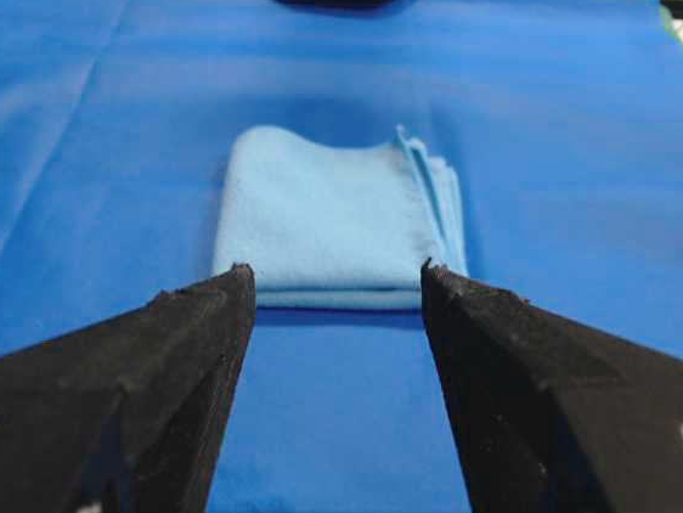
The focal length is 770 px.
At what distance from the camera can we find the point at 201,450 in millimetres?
129

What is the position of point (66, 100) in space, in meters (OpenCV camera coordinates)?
(-0.211, -0.120, 0.586)

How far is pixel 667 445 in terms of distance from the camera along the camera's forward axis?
8.8cm

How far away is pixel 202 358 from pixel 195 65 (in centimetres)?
55.0

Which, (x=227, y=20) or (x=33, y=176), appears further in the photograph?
(x=227, y=20)

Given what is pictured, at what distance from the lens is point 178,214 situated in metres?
0.494

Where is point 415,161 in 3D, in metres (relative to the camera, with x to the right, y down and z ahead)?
(0.049, -0.063, 0.515)

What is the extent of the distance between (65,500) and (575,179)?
0.507 meters

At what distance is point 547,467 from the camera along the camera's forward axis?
92 mm

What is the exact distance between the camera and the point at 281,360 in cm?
41.2

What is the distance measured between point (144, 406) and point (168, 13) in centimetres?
66.4

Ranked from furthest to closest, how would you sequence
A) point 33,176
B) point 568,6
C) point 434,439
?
point 568,6
point 33,176
point 434,439

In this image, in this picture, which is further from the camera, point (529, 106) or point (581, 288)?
point (529, 106)

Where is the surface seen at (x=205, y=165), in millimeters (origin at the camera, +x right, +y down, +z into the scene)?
(-94, -63, 535)

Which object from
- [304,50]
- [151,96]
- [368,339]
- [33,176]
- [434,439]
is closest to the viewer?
[434,439]

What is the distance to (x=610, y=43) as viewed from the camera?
2.288 feet

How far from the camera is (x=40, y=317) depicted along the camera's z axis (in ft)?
1.383

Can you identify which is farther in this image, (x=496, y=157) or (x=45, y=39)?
(x=45, y=39)

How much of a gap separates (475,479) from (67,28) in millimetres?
648

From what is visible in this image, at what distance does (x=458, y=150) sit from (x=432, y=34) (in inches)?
7.03

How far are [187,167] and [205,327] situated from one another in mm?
422

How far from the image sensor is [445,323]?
0.144 meters

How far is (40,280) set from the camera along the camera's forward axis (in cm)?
44.3
